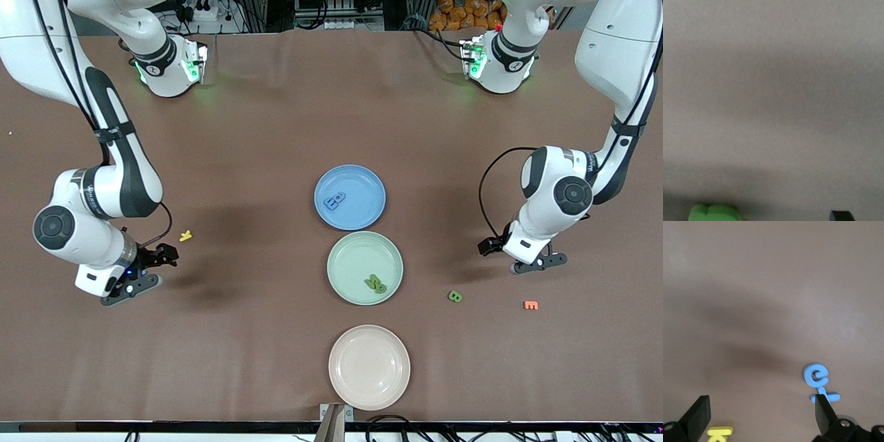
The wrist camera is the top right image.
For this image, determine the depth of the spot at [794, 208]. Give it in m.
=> approx. 0.192 m
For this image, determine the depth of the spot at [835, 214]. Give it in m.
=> approx. 0.151 m
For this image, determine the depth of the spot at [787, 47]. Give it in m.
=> approx. 0.176 m
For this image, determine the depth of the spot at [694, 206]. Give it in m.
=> approx. 0.186 m
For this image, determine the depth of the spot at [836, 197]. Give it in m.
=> approx. 0.192 m
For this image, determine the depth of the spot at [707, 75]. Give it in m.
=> approx. 0.175 m
